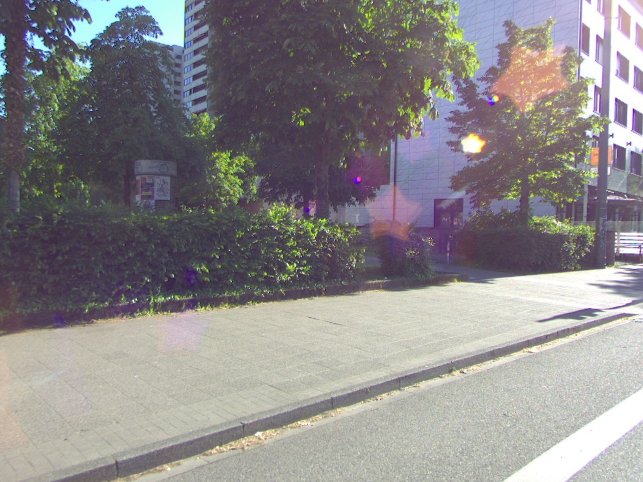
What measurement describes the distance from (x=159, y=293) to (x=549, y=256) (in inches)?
658

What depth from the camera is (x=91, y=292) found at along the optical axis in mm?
6821

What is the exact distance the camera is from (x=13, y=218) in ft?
20.9

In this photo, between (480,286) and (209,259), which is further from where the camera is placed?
(480,286)

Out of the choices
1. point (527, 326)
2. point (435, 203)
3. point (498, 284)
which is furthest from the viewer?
point (435, 203)

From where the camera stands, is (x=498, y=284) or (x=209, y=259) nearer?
(x=209, y=259)

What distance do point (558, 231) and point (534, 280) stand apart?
5831 millimetres

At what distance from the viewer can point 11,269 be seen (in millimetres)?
6173

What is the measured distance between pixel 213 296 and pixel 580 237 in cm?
1907

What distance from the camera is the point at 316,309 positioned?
8.42m

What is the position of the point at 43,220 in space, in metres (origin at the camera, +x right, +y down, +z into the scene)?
(-4.02, -0.29, 6.85)

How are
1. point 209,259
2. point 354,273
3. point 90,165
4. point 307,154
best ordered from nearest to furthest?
point 209,259 → point 354,273 → point 307,154 → point 90,165

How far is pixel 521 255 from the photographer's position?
18808 mm

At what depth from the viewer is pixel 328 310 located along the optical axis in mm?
8325

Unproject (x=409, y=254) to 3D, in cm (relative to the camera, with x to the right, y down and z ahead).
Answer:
(216, 33, 1318)

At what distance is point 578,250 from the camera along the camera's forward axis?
22347 mm

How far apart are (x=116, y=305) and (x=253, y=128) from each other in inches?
371

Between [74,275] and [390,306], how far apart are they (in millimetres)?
5290

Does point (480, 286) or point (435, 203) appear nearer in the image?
point (480, 286)

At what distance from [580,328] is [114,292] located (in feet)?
23.7

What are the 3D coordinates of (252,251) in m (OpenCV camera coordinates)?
(-1.28, 0.20, 9.30)

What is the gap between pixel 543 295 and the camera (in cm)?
1209

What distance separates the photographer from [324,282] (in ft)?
34.4
